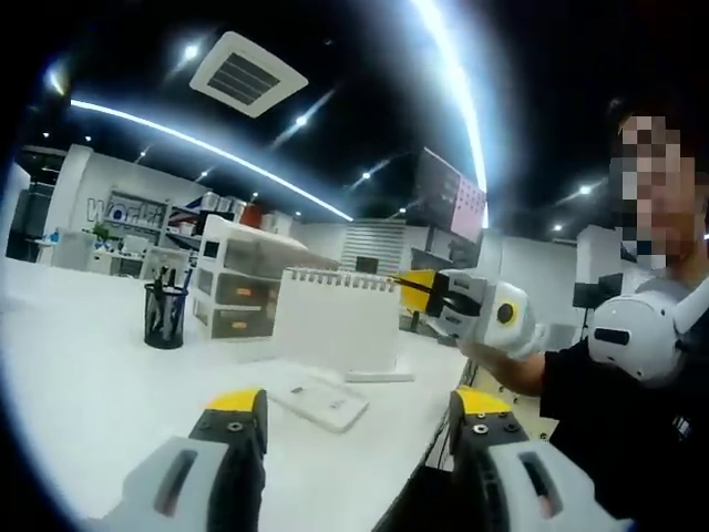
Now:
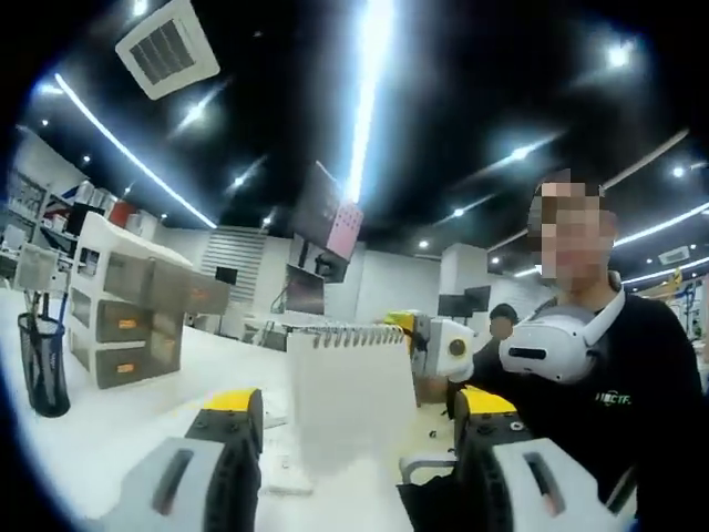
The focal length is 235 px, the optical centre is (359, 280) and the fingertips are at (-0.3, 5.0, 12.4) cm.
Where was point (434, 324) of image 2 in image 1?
[490, 287]
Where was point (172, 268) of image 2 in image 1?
[282, 249]
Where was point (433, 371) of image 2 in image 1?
[482, 339]
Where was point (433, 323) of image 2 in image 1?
[490, 286]
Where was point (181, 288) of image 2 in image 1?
[290, 264]
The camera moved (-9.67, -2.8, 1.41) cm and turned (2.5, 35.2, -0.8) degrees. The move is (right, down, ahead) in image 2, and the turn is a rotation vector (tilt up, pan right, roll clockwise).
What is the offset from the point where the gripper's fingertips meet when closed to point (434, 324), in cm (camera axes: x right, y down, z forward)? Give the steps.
In image 1: (490, 287)
Lens distortion: too large to triangulate
Depth ≈ 29.8 cm
Right of the camera ≈ 10.0 cm
Down from the camera ≈ 5.8 cm
Offset = (right, down, depth) − fingertips = (10.0, 5.8, 29.8) − (-0.3, 5.0, 12.4) = (10.3, 0.8, 17.4) cm
Between the fingers? no
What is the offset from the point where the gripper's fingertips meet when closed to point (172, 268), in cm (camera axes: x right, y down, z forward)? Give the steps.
In image 1: (282, 249)
Lens distortion: too large to triangulate
Depth ≈ 22.0 cm
Right of the camera ≈ -23.0 cm
Down from the camera ≈ -1.5 cm
Offset = (right, down, depth) − fingertips = (-23.0, -1.5, 22.0) − (-0.3, 5.0, 12.4) = (-22.7, -6.5, 9.6) cm
Between the fingers? no
